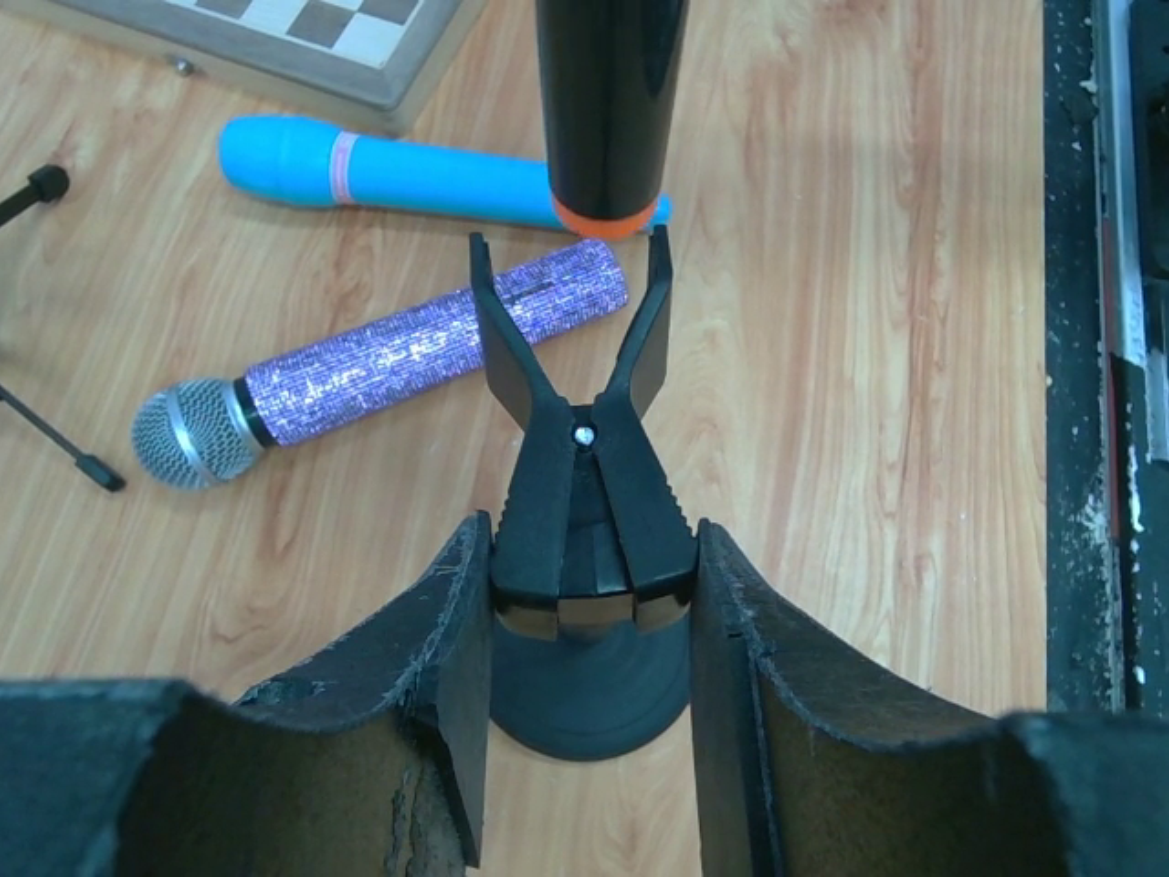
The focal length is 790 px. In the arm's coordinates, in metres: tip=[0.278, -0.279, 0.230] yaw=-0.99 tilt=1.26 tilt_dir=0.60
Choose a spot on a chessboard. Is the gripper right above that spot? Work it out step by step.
Chessboard: pixel (347, 59)
Spot straight below the gripper: (598, 538)
Error right in the image: about -0.157 m
Error up in the image: about 0.322 m
Image right, in the arm's axes = (cos(yaw), sin(yaw)) = (cos(-0.99), sin(-0.99)) = (0.549, -0.836)
Image up, in the arm's axes = (-sin(yaw), cos(yaw)) = (0.836, 0.549)
Move = error right * image right + error up * image up = -0.157 * (0.549, -0.836) + 0.322 * (0.836, 0.549) = (0.183, 0.308) m
Target = tip + move = (0.278, -0.279) + (0.183, 0.308) = (0.461, 0.029) m
Distance to move = sqrt(0.183^2 + 0.308^2) = 0.358 m
Lined up (within 0.02 m)? 0.358 >= 0.02, so no
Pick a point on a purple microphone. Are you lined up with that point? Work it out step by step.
Purple microphone: pixel (212, 421)
Spot straight below the gripper: (598, 538)
Error right in the image: about -0.185 m
Error up in the image: about 0.096 m
Image right, in the arm's axes = (cos(yaw), sin(yaw)) = (cos(-0.99), sin(-0.99)) = (0.549, -0.836)
Image up, in the arm's axes = (-sin(yaw), cos(yaw)) = (0.836, 0.549)
Move = error right * image right + error up * image up = -0.185 * (0.549, -0.836) + 0.096 * (0.836, 0.549) = (-0.021, 0.207) m
Target = tip + move = (0.278, -0.279) + (-0.021, 0.207) = (0.257, -0.072) m
Distance to move = sqrt((-0.021)^2 + 0.207^2) = 0.208 m
Lined up (within 0.02 m)? 0.208 >= 0.02, so no
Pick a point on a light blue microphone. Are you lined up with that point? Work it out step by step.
Light blue microphone: pixel (298, 163)
Spot straight below the gripper: (598, 538)
Error right in the image: about -0.169 m
Error up in the image: about 0.241 m
Image right, in the arm's axes = (cos(yaw), sin(yaw)) = (cos(-0.99), sin(-0.99)) = (0.549, -0.836)
Image up, in the arm's axes = (-sin(yaw), cos(yaw)) = (0.836, 0.549)
Move = error right * image right + error up * image up = -0.169 * (0.549, -0.836) + 0.241 * (0.836, 0.549) = (0.109, 0.274) m
Target = tip + move = (0.278, -0.279) + (0.109, 0.274) = (0.387, -0.005) m
Distance to move = sqrt(0.109^2 + 0.274^2) = 0.295 m
Lined up (within 0.02 m)? 0.295 >= 0.02, so no
